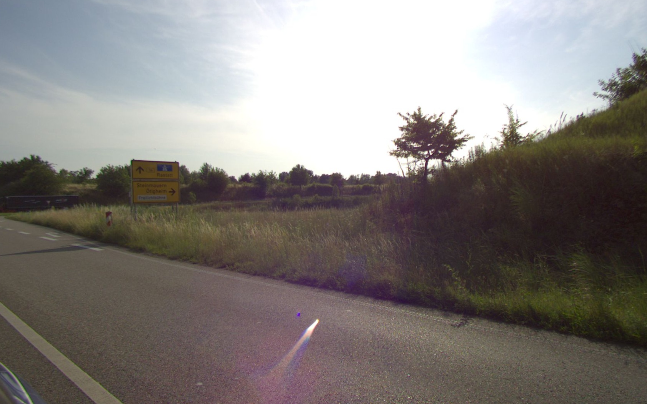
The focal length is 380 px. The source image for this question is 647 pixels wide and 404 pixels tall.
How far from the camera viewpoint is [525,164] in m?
9.93

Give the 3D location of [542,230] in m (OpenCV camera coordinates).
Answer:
(4.61, 0.57, 8.02)

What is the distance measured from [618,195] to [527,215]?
1860mm

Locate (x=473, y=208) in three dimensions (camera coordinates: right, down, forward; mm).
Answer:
(3762, 150, 9573)

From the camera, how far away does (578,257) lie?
21.0 ft

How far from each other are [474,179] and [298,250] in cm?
533

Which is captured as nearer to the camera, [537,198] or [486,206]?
[537,198]

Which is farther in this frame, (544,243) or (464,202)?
(464,202)

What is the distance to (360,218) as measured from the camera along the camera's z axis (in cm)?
1216

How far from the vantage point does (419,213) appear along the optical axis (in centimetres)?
1114

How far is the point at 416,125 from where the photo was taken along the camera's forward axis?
13569mm

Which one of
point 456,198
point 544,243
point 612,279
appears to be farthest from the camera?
point 456,198

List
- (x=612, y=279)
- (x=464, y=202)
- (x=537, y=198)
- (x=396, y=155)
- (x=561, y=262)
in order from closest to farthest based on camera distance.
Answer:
1. (x=612, y=279)
2. (x=561, y=262)
3. (x=537, y=198)
4. (x=464, y=202)
5. (x=396, y=155)

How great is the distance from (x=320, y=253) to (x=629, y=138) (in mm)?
8476

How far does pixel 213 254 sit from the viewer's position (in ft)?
35.7

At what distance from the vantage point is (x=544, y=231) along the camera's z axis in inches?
314

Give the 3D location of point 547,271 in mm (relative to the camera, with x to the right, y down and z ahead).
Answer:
(3953, 1185, 6699)

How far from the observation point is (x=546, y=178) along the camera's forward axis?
30.4 feet

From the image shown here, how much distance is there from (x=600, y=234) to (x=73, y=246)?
53.4 ft

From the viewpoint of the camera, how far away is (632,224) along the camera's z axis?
23.9 feet

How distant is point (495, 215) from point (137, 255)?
32.7ft

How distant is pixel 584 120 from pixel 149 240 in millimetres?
16057

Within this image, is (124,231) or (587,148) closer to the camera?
(587,148)
